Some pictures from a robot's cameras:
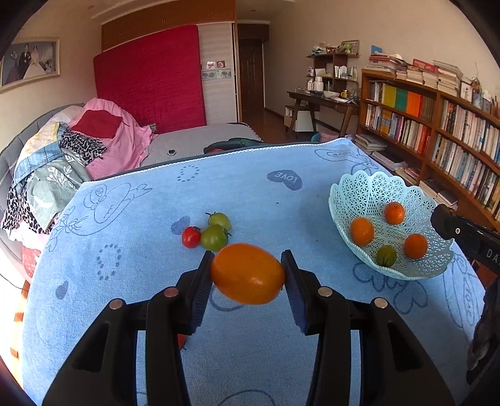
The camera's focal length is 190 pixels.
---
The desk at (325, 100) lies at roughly 158.1 centimeters from the camera.
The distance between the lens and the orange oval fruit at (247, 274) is 9.6 centimeters.
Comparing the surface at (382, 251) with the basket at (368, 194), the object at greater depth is the basket at (368, 194).
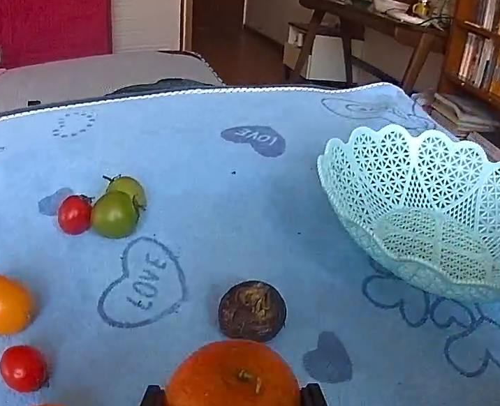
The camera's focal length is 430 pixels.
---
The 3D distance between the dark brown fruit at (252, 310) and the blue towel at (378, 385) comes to 8.6 centimeters.
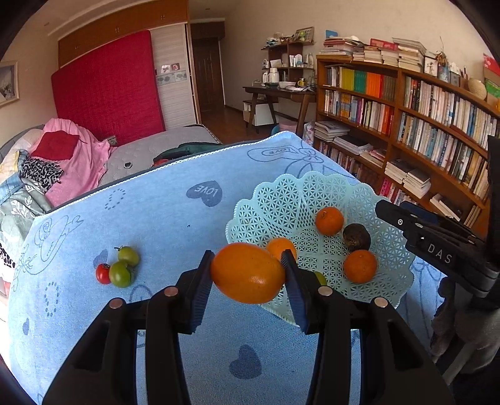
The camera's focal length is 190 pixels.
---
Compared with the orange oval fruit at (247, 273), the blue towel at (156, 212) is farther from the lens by 20.6 centimeters.
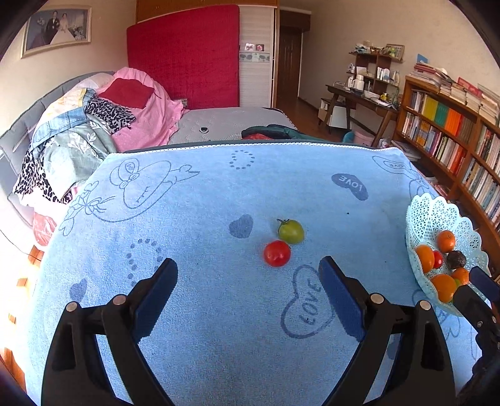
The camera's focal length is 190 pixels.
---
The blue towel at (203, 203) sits 26.5 centimeters from the camera.
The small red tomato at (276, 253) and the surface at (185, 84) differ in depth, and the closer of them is the small red tomato at (276, 253).
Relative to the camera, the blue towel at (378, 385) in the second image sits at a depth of 22.4 centimeters.
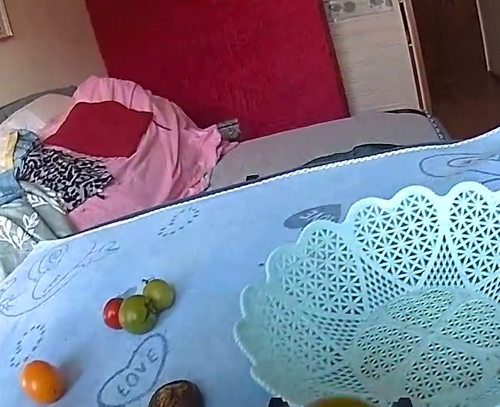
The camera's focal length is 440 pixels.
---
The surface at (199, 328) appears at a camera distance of 34.8 centimeters.
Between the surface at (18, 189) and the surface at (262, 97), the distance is 216.1 centimeters.
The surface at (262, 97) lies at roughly 314.8 centimeters from the camera.
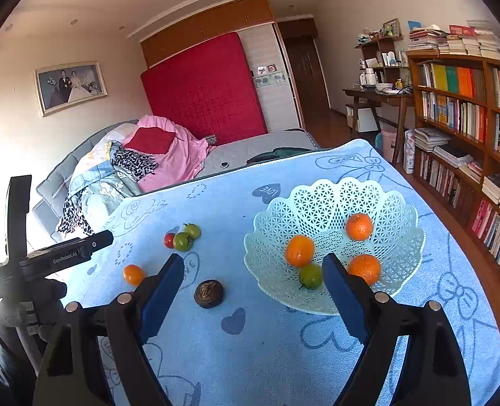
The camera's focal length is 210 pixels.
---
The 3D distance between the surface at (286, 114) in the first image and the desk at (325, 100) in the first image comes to 134.4 centimeters.
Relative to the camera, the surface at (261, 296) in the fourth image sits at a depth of 17.8 centimeters.
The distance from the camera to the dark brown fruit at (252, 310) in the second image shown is 23.7 centimeters.
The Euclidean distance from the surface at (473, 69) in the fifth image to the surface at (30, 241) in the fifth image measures 521.8 centimeters.
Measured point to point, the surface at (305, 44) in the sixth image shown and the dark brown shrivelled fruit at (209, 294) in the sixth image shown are 577.4 centimeters apart.
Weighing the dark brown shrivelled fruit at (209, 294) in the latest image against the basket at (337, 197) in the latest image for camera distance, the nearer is the dark brown shrivelled fruit.
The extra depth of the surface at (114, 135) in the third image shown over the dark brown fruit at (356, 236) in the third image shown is 201.7 centimeters.
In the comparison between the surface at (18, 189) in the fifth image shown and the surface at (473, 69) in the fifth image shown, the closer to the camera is the surface at (18, 189) in the fifth image shown.
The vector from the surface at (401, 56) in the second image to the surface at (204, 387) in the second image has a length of 263.8 centimeters.
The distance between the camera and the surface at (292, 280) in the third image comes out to 9.2 centimeters.
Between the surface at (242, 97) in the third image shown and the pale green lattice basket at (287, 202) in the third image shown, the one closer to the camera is the pale green lattice basket at (287, 202) in the third image shown.
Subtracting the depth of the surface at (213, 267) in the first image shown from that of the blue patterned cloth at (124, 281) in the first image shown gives 9.6 centimeters.
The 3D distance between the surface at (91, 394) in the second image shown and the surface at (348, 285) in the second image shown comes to 18.3 centimeters.
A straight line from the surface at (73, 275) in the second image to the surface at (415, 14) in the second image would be 210.1 centimeters long.
